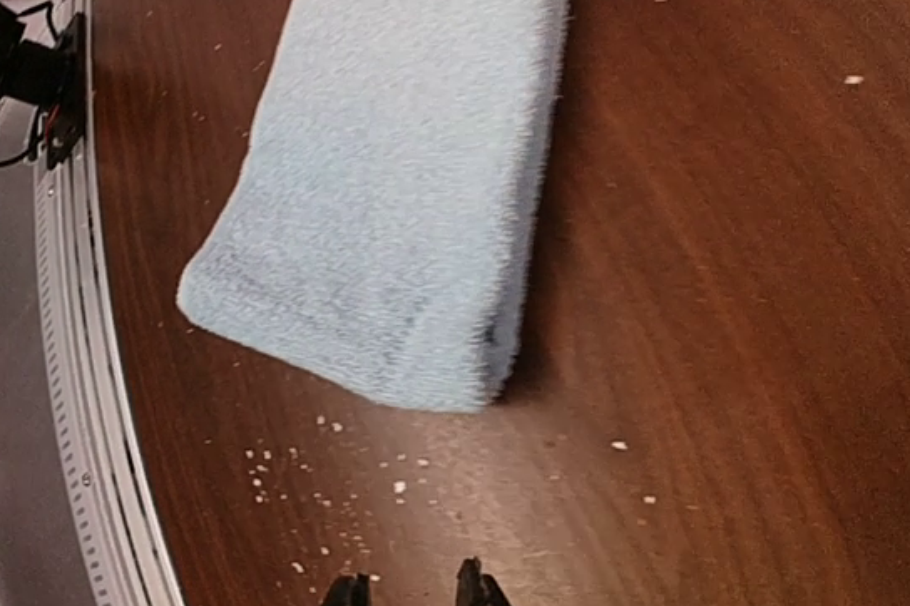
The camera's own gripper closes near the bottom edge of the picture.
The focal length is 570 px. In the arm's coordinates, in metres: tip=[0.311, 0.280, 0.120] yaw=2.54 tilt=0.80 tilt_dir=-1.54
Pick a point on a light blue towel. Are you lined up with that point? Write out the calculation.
Light blue towel: at (365, 256)
Spot straight below the gripper: (578, 505)
Error right in the image ≈ -0.083 m
Error up in the image ≈ 0.100 m
Image right, in the arm's axes = (cos(yaw), sin(yaw)) = (cos(2.54), sin(2.54)) = (-0.824, 0.566)
Image up, in the arm's axes = (-sin(yaw), cos(yaw)) = (-0.566, -0.824)
Move = error right × image right + error up × image up = -0.083 × (-0.824, 0.566) + 0.100 × (-0.566, -0.824) = (0.012, -0.129) m
Target = tip + move = (0.311, 0.280) + (0.012, -0.129) = (0.323, 0.151) m
Distance to move = √(0.012² + (-0.129)²) = 0.130 m
Lined up (within 0.02 m)? 0.130 ≥ 0.02, so no
